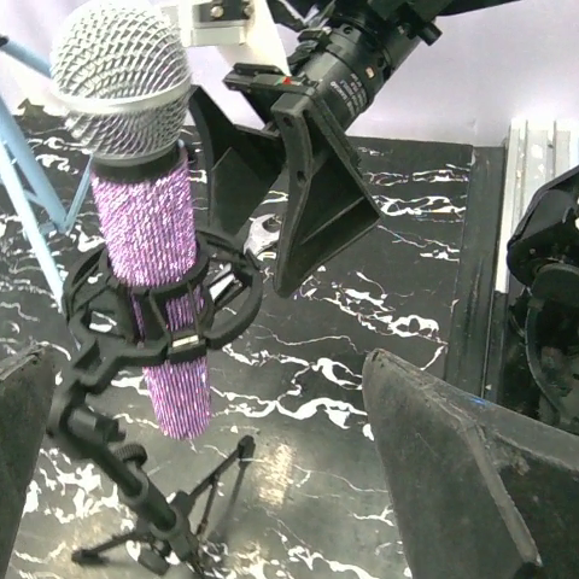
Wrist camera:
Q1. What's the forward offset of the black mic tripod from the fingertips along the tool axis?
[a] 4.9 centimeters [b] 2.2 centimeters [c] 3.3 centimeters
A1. a

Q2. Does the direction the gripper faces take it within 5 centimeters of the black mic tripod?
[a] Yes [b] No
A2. b

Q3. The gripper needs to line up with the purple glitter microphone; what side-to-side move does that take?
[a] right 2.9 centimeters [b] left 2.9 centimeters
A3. b

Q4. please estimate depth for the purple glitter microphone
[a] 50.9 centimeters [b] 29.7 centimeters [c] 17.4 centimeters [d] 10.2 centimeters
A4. c

